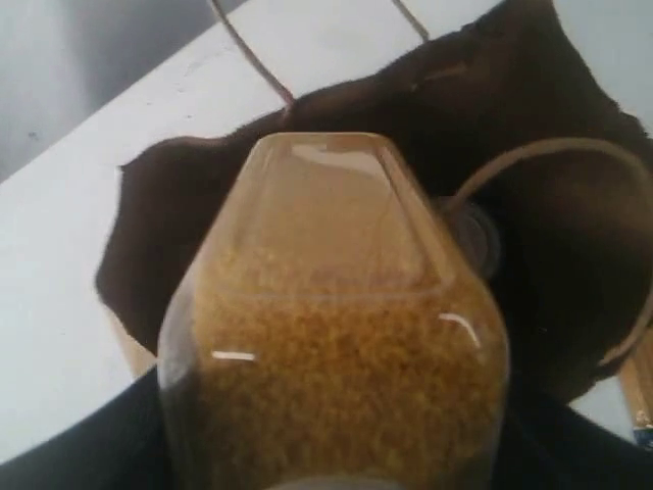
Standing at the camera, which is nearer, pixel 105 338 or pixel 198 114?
pixel 105 338

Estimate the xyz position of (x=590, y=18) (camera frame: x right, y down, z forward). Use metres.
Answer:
(0.288, -0.221, 0.552)

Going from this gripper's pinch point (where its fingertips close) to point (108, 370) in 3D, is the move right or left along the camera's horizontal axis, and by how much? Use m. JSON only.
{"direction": "left", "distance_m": 0.192}

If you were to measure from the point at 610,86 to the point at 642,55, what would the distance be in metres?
0.056

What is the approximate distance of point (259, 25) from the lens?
0.574m

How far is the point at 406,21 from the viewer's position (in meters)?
0.564

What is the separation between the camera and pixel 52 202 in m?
0.507

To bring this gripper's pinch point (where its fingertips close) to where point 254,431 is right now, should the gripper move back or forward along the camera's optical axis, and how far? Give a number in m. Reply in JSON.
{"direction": "back", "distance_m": 0.049}

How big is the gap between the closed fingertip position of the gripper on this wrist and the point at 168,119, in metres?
0.472

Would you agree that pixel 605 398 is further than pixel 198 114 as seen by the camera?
No

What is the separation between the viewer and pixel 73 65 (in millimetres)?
571

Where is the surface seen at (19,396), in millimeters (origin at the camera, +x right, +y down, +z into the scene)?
(-265, 151, 440)

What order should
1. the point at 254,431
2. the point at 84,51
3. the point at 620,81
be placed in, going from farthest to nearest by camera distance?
the point at 84,51
the point at 620,81
the point at 254,431

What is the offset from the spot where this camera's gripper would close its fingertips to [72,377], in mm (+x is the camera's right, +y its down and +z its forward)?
(-223, 104, 325)

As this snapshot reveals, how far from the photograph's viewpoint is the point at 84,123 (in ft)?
1.774

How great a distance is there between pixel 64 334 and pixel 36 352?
28 mm

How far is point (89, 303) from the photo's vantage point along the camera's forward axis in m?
0.468

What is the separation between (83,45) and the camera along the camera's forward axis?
0.559 metres

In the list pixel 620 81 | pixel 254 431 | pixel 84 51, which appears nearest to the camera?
pixel 254 431

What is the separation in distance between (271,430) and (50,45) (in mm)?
591

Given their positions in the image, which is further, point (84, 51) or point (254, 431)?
point (84, 51)

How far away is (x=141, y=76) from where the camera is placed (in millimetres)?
618

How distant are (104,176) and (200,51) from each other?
6.99 inches

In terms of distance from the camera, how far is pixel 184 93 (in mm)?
550

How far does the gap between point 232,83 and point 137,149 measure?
0.124m

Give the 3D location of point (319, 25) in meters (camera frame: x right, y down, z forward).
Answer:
(-0.006, -0.222, 0.568)

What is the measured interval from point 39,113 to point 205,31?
21.7 cm
